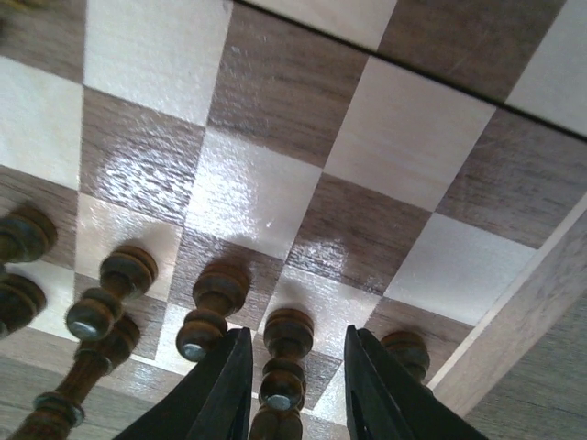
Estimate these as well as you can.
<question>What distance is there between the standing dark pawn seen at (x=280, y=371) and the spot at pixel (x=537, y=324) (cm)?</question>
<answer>7.7 cm.</answer>
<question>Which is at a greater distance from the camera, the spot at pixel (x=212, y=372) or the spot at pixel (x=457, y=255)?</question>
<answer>The spot at pixel (x=457, y=255).</answer>
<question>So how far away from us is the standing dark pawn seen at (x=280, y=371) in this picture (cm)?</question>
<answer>9.6 cm.</answer>
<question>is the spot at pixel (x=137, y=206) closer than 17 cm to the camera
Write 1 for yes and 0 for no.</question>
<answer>1</answer>
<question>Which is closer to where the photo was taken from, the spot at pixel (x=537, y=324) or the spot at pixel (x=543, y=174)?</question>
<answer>The spot at pixel (x=543, y=174).</answer>
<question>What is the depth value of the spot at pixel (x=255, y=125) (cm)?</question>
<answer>8.6 cm.</answer>
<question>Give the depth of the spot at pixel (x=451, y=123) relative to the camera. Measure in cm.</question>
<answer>8.1 cm.</answer>
